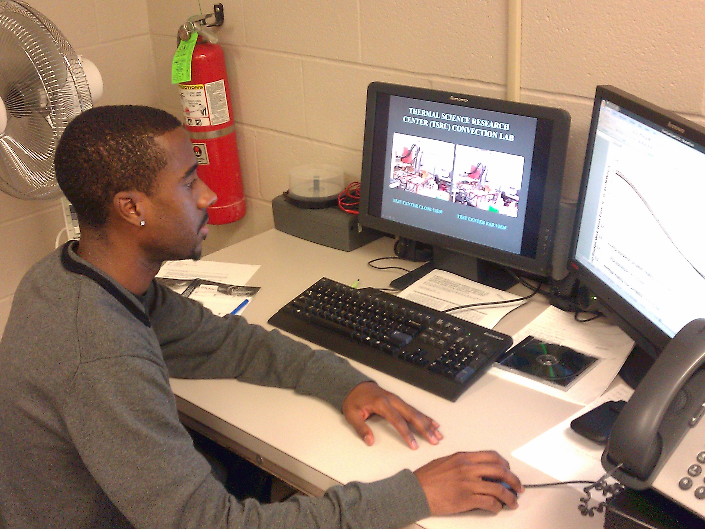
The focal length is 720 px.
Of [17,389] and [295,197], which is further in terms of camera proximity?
[295,197]

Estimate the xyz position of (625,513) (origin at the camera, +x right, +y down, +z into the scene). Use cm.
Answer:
(32, 29, 85)

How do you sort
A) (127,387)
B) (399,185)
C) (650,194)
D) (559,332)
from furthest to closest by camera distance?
1. (399,185)
2. (559,332)
3. (650,194)
4. (127,387)

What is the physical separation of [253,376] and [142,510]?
1.29ft

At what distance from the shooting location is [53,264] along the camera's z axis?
1.09m

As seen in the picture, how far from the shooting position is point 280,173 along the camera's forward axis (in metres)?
2.21

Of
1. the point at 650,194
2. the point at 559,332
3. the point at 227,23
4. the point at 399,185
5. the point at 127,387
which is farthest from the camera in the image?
the point at 227,23

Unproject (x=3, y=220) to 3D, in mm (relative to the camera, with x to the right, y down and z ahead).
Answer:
(-1030, -129, 2099)

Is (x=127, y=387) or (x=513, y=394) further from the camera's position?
(x=513, y=394)

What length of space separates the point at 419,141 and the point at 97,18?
1222mm

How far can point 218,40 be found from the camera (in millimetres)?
2155

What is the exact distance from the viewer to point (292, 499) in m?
1.03

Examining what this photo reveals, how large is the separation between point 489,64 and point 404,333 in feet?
2.13

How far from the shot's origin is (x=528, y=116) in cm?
143

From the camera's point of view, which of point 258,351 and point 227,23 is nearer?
point 258,351

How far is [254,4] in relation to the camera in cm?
203

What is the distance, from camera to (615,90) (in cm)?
129

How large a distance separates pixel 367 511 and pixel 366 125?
0.99 metres

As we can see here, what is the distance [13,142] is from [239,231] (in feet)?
2.92

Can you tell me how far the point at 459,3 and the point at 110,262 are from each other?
0.98 m

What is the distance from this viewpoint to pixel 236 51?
214 cm

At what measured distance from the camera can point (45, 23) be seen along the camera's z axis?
161cm

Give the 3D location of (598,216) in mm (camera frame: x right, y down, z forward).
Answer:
(456, -89, 1350)
